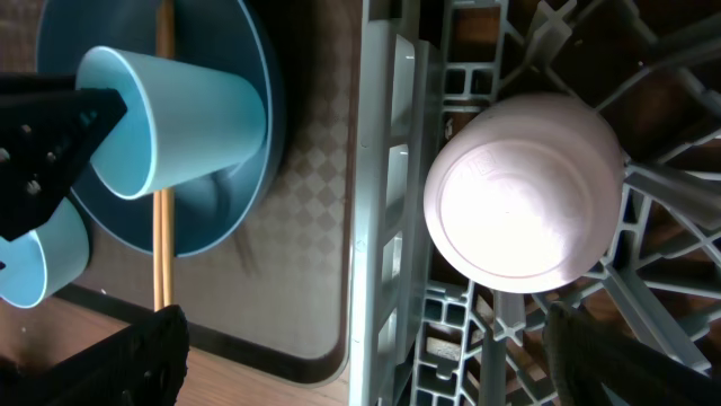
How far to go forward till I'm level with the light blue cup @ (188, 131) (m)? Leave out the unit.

0.111

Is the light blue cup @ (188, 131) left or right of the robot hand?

left

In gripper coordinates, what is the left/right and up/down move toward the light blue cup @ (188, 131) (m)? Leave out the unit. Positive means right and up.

-0.087, 0.026

